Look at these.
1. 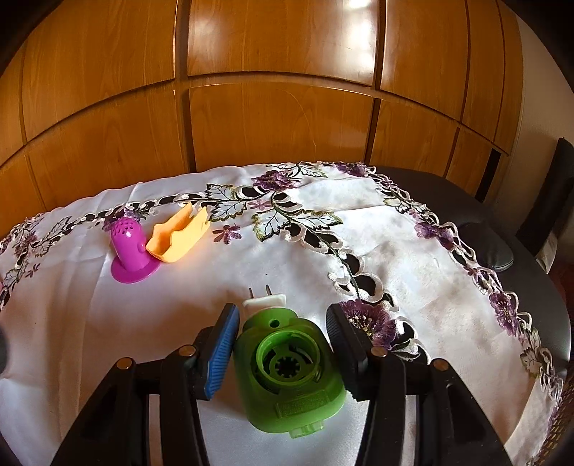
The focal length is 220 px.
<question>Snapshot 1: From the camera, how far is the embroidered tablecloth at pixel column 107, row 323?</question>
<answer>About 4.7 inches from the camera.</answer>
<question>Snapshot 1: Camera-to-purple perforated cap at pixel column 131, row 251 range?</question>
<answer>6.0 inches from the camera.</answer>
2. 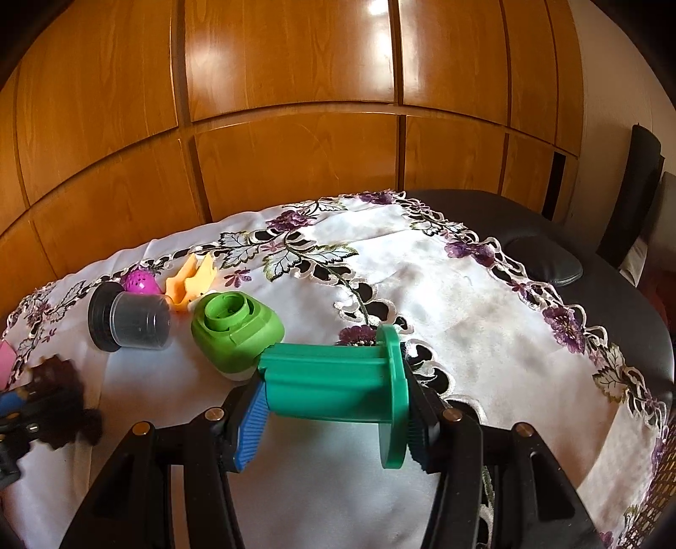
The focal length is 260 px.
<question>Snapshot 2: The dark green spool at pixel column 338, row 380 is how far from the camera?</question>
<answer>3.8 inches from the camera.</answer>
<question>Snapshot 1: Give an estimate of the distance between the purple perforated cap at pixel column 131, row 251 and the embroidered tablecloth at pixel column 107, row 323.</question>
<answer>About 2.5 inches apart.</answer>
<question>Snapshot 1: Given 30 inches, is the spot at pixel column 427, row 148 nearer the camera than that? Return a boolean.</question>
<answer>true</answer>
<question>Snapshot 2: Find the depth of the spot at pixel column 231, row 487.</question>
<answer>Around 3.8 inches.</answer>
